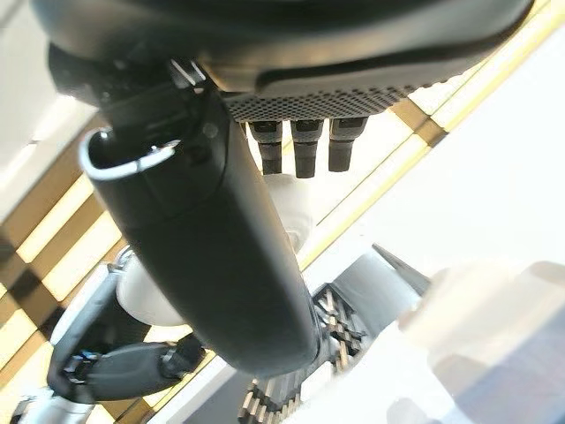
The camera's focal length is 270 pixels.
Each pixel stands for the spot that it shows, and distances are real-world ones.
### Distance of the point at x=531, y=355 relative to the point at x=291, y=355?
13.0 cm

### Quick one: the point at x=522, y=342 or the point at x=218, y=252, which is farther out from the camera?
the point at x=522, y=342

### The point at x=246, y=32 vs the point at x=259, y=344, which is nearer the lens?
the point at x=246, y=32

